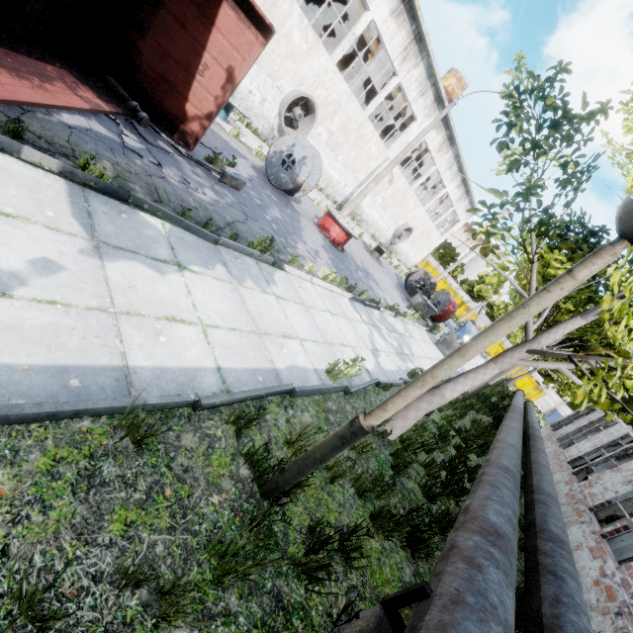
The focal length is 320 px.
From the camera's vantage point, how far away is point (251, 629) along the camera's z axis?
216cm

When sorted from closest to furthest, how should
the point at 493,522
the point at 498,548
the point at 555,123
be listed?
the point at 498,548
the point at 493,522
the point at 555,123

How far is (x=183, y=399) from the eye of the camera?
2791 mm

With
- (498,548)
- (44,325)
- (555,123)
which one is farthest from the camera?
(555,123)

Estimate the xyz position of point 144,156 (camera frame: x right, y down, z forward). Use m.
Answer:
(-3.05, -2.84, 5.63)

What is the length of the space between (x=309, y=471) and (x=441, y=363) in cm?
146

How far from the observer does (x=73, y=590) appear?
1681 millimetres

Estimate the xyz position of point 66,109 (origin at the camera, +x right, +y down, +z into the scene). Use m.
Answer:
(-3.66, -3.04, 4.64)

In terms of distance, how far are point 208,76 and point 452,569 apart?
880 cm

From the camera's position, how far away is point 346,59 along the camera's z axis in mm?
32000

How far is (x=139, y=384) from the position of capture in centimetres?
274

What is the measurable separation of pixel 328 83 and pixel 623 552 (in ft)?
80.4

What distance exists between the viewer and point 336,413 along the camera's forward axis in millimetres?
4812

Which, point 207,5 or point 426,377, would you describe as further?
point 207,5

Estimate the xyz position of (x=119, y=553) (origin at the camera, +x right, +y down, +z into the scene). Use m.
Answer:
(-1.19, 1.43, 1.91)

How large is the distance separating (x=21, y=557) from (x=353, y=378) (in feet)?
16.5

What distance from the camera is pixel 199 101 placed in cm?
691

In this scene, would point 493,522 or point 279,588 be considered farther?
point 493,522

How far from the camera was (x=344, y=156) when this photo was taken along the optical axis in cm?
2156

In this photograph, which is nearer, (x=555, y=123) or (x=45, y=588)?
(x=45, y=588)

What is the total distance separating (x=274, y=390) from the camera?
3.83 m

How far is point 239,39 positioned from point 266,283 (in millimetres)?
5023

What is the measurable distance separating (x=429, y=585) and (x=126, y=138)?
730 centimetres
